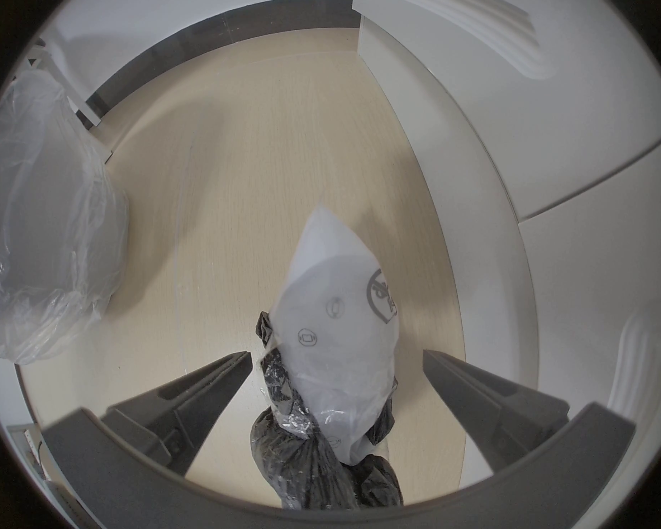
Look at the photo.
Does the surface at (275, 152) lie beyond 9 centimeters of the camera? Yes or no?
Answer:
Yes
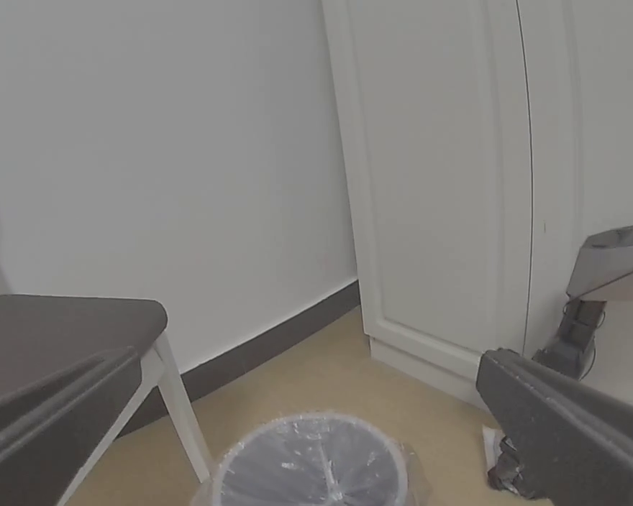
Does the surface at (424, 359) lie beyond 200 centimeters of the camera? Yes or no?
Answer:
No
